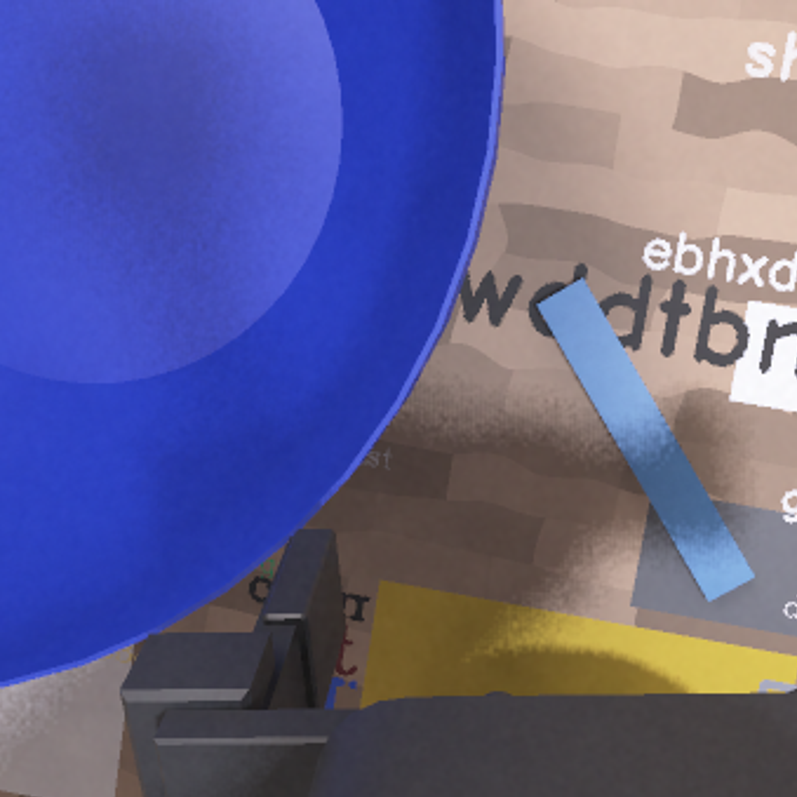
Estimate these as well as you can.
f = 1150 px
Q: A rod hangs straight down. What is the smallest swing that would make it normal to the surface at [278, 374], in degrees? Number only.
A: 51
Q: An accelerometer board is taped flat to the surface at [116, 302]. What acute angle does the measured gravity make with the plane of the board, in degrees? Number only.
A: 90
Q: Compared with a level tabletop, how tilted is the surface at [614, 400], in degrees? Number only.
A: 0
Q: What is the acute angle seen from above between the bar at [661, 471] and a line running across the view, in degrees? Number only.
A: 59
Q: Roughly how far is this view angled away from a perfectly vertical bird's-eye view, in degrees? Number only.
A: 12
